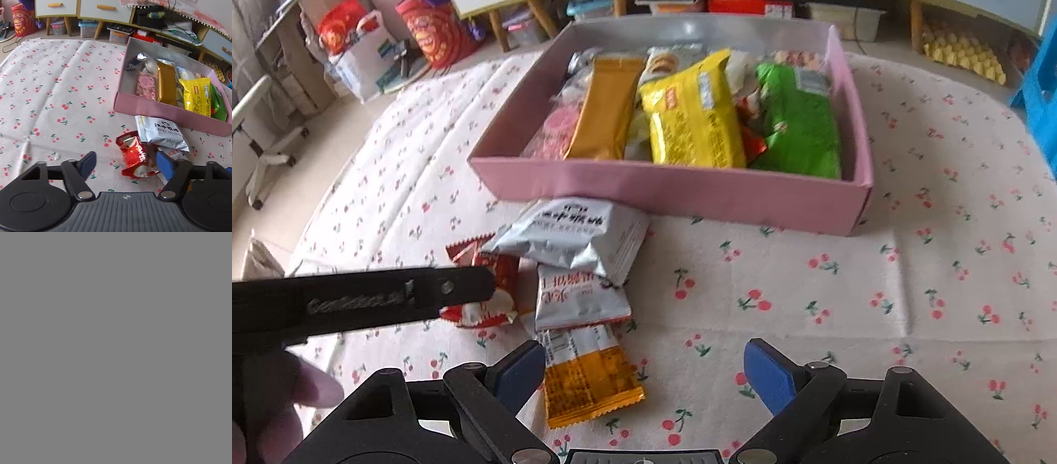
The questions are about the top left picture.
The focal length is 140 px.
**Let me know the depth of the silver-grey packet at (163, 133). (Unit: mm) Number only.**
180

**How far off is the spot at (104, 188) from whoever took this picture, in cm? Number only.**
16.0

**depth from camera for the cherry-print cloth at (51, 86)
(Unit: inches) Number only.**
9.4

